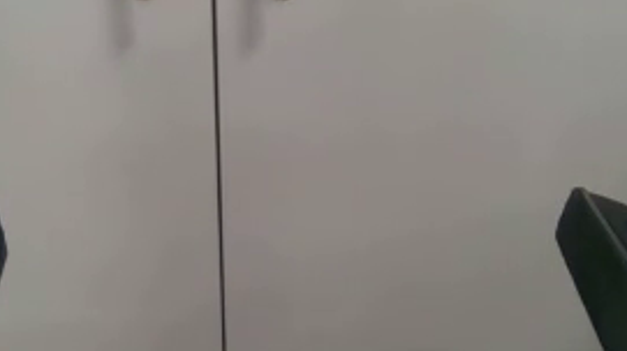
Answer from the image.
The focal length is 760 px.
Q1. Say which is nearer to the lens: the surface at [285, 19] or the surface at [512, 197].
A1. The surface at [285, 19] is the nearer one.

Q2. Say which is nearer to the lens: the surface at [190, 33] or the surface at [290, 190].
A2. The surface at [190, 33] is the nearer one.

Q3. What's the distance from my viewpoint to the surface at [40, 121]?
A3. Depth: 475 millimetres.

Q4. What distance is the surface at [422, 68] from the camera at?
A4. About 488 millimetres.

